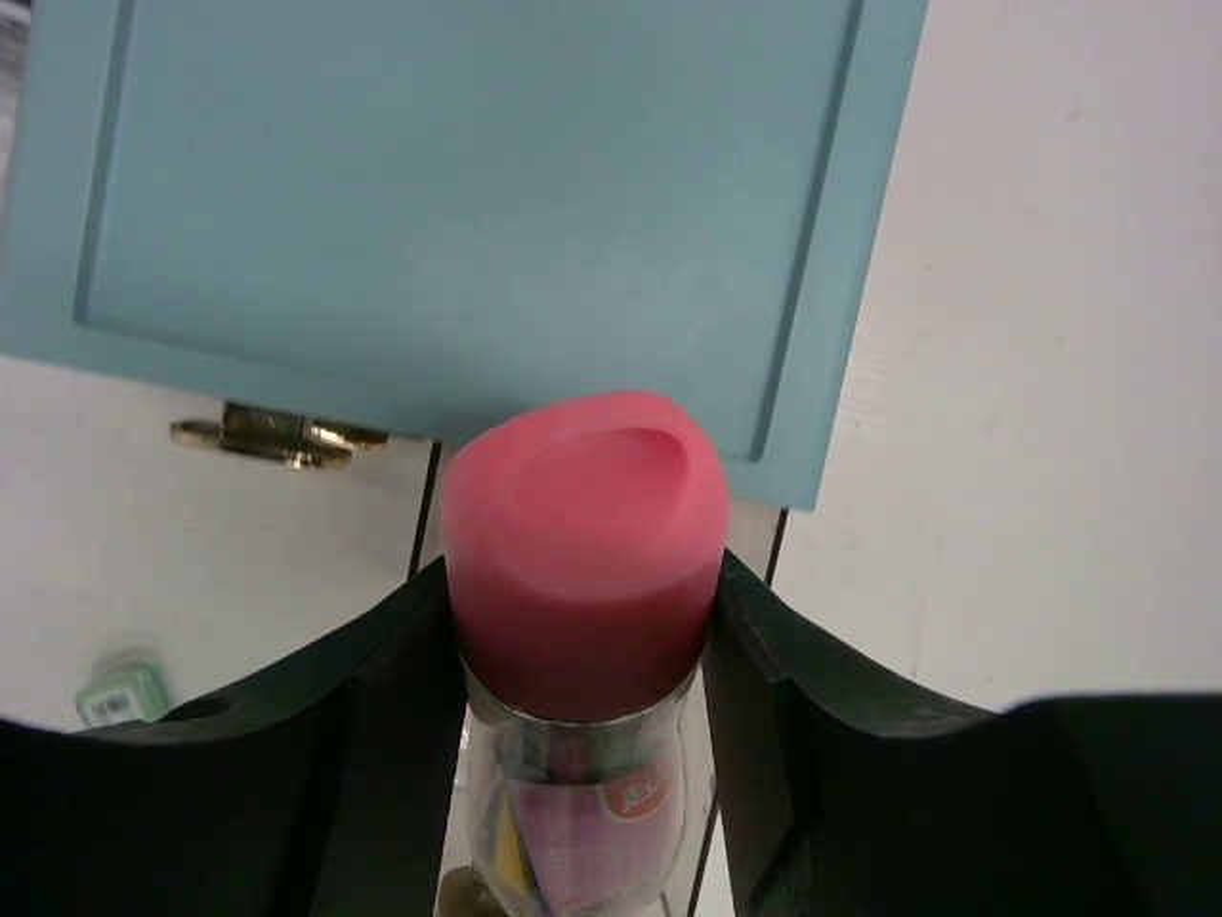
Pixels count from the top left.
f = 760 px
Q: If a divider were set up midway between the pink cap at (587, 507) and the brass knob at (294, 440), which compartment would the brass knob end up in, from the camera's view: right or left?
A: left
Q: Which would a tape measure from the camera show a bigger reading for, the pink cap at (587, 507) or the brass knob?
A: the brass knob
Q: For someone standing opposite the camera and facing it, is the brass knob to their left or right of the pink cap at (587, 507)?
A: right
Q: If a radar at the camera scanned the scene, which of the pink cap at (587, 507) or the brass knob would give the longer echo delay?
A: the brass knob
